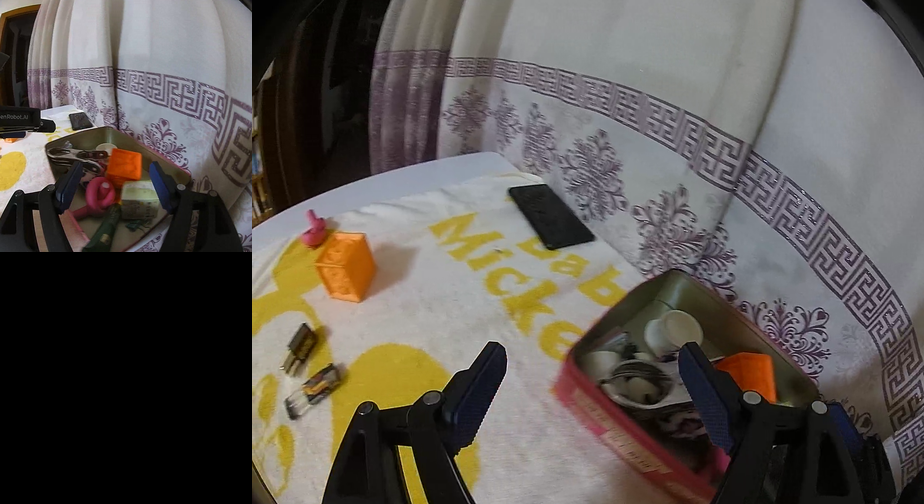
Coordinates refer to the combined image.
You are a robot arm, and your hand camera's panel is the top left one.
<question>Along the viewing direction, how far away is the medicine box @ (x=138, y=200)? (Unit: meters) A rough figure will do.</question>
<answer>roughly 0.13 meters</answer>
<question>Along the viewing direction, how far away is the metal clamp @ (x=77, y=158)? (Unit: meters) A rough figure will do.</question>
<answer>roughly 0.18 meters</answer>
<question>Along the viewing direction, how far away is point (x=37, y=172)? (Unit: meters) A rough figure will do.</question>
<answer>roughly 0.20 meters</answer>
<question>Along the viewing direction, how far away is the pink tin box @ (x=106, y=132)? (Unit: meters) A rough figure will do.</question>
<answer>roughly 0.32 meters</answer>
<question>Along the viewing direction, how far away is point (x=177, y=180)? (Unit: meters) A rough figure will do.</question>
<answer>roughly 0.19 meters</answer>
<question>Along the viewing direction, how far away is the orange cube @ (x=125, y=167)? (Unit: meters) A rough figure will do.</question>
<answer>roughly 0.18 meters</answer>
